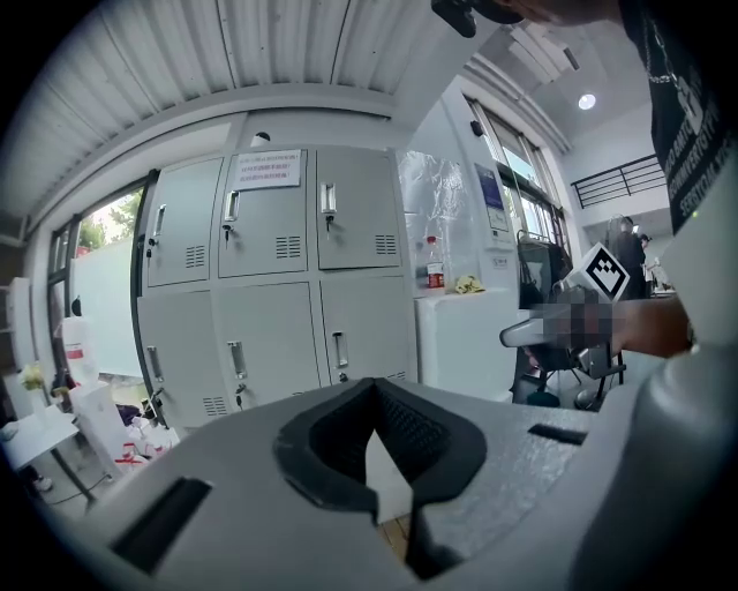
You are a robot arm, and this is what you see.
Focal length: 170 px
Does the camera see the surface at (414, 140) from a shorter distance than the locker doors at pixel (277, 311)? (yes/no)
no
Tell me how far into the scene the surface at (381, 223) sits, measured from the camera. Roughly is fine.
The surface at (381, 223) sits about 535 mm away.
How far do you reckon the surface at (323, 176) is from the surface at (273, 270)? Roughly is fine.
Around 336 mm.
